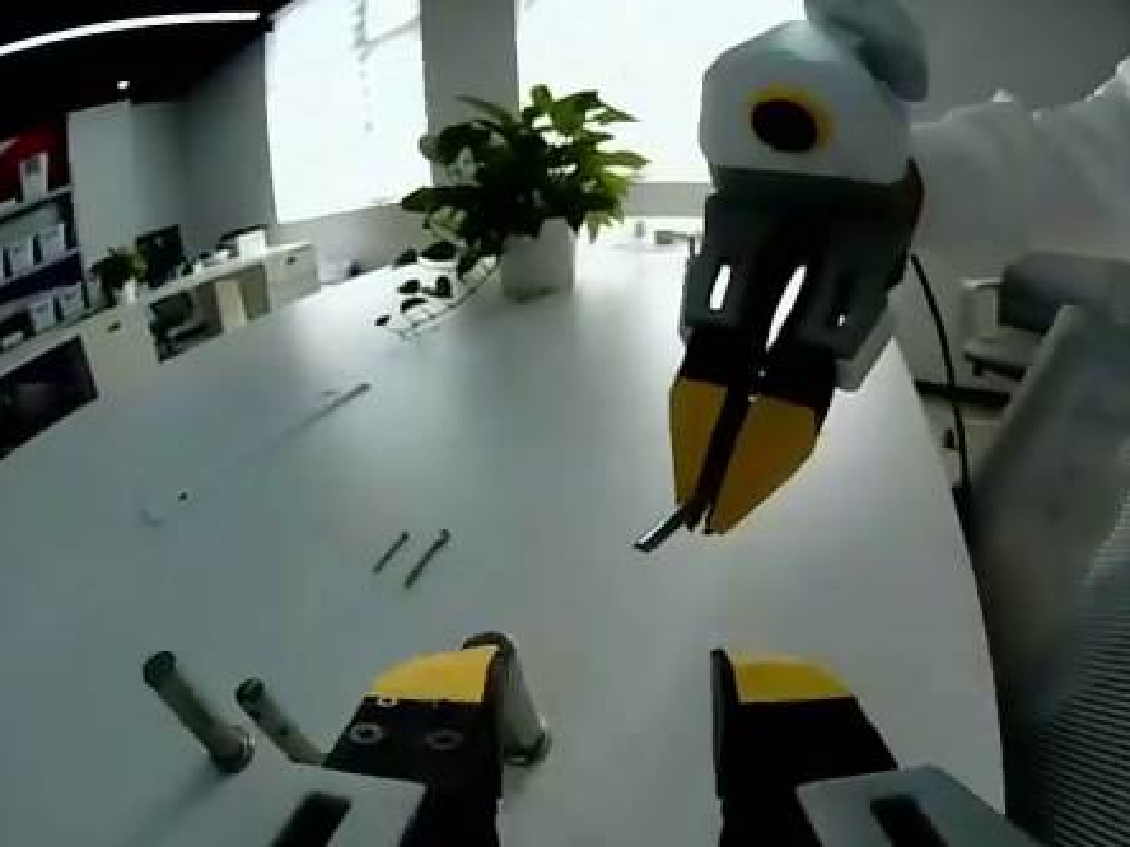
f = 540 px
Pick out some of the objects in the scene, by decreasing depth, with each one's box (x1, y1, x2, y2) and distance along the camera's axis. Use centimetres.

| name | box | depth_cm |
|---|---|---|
| gray office chair | [148, 293, 209, 359] | 309.2 |
| white cabinet | [239, 244, 321, 318] | 272.8 |
| green potted plant | [397, 86, 646, 326] | 79.7 |
| metal cylinder | [143, 651, 255, 773] | 16.5 |
| metal cylinder | [234, 677, 326, 766] | 14.3 |

